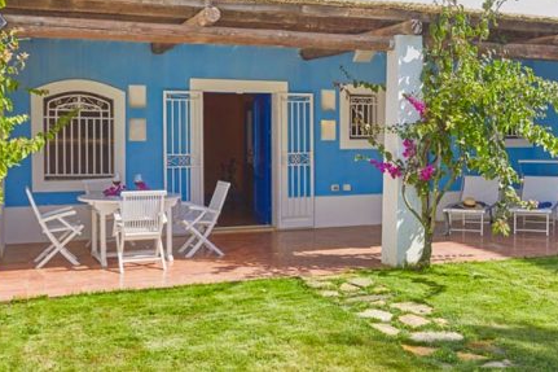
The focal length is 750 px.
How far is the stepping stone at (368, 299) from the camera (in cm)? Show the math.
Opposite edges: (344, 299), (387, 298)
Real span: about 37.6 cm
Apparent span = sqrt((387 - 344)^2 + (299 - 298)^2) = 43 px
Distance from the camera = focal length * real span / apparent span = 750 * 37.6 / 43 = 655.8 cm
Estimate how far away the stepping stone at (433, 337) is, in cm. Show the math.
Opposite edges: (408, 337), (463, 337)
Real span: about 38.9 cm
Apparent span = 463 - 408 = 55 px
Distance from the camera = focal length * real span / apparent span = 750 * 38.9 / 55 = 530.5 cm
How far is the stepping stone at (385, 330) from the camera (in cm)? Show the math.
Opposite edges: (370, 323), (398, 335)
Real span: about 22.3 cm
Apparent span = sqrt((398 - 370)^2 + (335 - 323)^2) = 30 px
Distance from the camera = focal length * real span / apparent span = 750 * 22.3 / 30 = 557.5 cm
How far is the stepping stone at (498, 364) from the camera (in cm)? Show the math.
Opposite edges: (480, 366), (512, 363)
Real span: about 20.2 cm
Apparent span = sqrt((512 - 480)^2 + (366 - 363)^2) = 32 px
Distance from the camera = focal length * real span / apparent span = 750 * 20.2 / 32 = 473.4 cm
